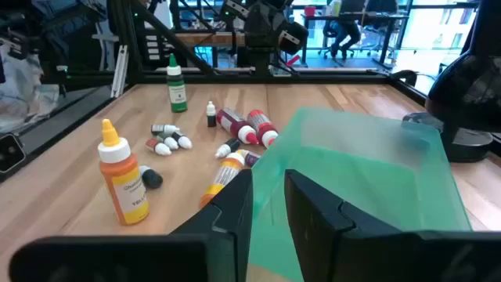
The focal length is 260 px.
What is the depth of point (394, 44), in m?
3.76
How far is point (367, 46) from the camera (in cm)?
381.1
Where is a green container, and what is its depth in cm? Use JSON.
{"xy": [374, 157], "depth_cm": 38.3}
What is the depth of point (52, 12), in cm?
68.4
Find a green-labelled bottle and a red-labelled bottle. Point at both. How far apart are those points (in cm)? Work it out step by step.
Green-labelled bottle: pixel (174, 81), depth ≈ 52.0 cm
Red-labelled bottle: pixel (232, 121), depth ≈ 44.0 cm
Difference in the image plane ≈ 15.0 cm
Depth difference = 52.0 − 44.0 = 8.0 cm
Distance = √(difference in the image plane² + depth difference²) = √(15.0² + 8.0²) = 17.0 cm
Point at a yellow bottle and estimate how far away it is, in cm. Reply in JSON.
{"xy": [119, 160], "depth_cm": 24.2}
